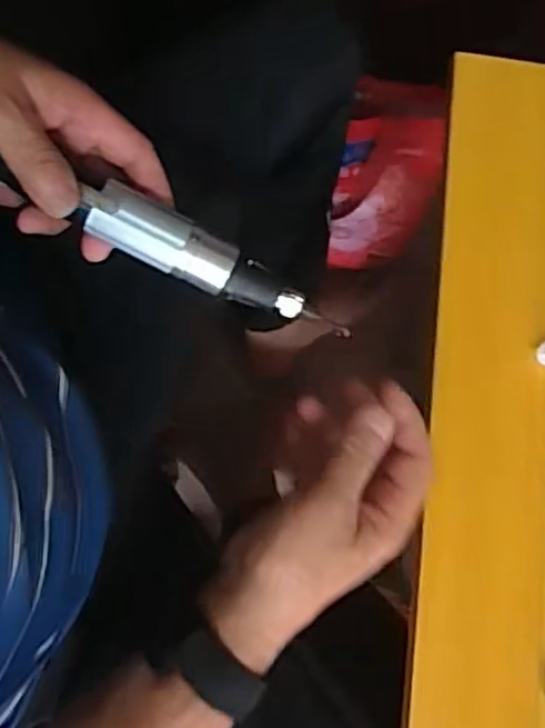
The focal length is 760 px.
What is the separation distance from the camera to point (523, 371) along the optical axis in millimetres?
512

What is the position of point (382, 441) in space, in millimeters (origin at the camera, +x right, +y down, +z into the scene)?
(57, 39, 418)

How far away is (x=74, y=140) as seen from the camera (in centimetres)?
39.4

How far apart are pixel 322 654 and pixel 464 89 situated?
402 mm

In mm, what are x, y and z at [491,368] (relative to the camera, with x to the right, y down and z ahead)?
(140, 1, 511)

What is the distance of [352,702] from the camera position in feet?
1.76

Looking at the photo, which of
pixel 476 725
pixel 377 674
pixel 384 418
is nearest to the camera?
pixel 384 418

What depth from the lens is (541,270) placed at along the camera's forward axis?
0.51 m

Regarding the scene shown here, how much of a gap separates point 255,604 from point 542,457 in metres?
0.22

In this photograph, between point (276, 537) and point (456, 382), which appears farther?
point (456, 382)

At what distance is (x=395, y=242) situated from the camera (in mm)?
931

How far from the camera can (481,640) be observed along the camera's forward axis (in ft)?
1.64

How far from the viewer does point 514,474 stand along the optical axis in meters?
0.51

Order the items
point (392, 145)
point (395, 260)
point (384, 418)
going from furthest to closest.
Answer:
point (395, 260)
point (392, 145)
point (384, 418)

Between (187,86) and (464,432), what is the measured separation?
31.7 cm

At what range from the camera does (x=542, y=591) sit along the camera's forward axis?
0.50 meters

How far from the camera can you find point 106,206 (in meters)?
0.39

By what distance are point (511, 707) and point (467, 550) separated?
0.09 meters

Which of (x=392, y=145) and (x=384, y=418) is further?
(x=392, y=145)

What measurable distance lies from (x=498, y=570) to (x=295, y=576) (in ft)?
0.57

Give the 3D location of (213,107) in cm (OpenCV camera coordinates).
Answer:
(-4.3, -19.0, 54.2)

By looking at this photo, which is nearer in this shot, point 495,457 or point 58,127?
point 58,127
